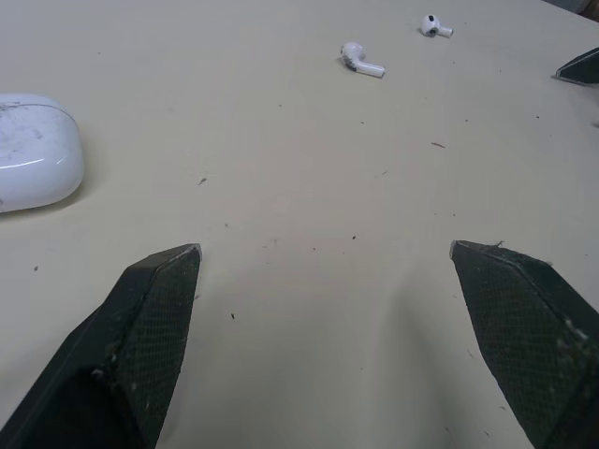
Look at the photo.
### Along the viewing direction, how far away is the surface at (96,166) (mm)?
It's about 134mm away.

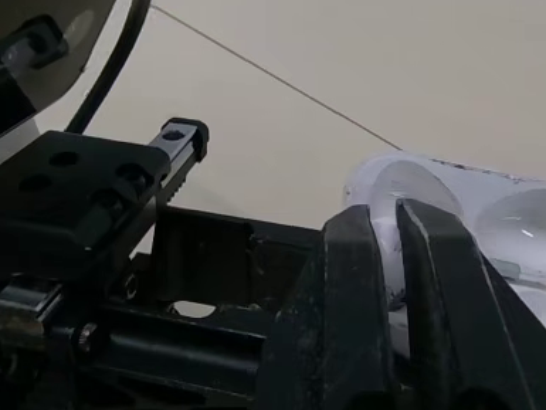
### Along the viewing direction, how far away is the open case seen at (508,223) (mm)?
It's about 102mm away.

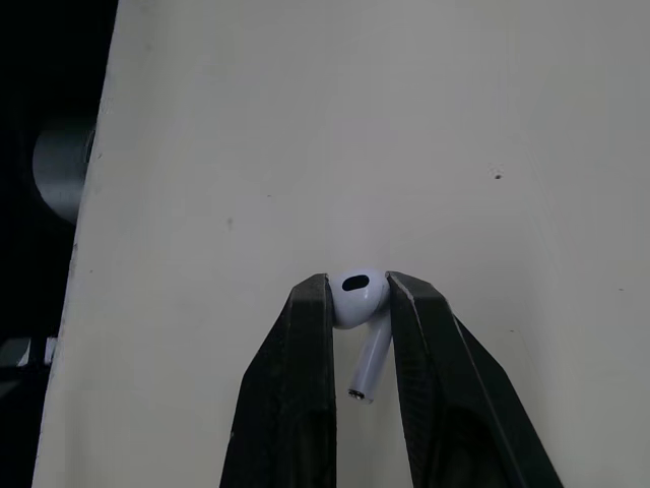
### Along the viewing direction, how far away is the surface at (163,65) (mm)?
It's about 150mm away.

